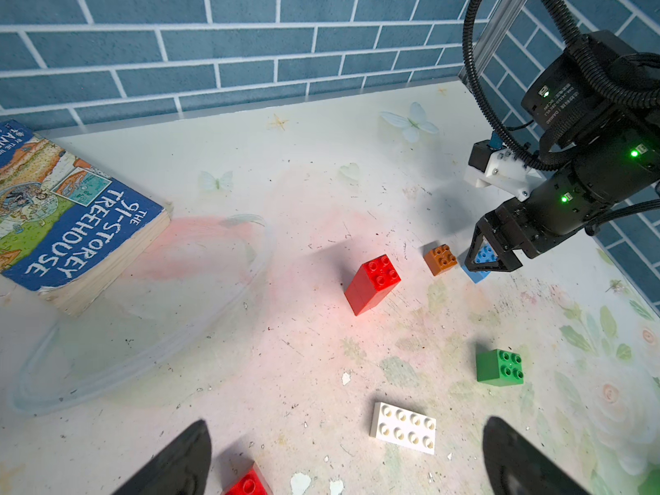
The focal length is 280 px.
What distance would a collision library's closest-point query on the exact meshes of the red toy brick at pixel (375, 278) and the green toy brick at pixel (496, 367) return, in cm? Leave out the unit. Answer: 14.5
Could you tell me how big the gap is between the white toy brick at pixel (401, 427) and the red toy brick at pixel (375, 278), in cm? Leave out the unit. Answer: 8.9
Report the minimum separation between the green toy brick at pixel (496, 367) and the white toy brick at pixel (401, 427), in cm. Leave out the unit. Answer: 8.5
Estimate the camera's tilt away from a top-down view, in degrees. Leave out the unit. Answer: 31
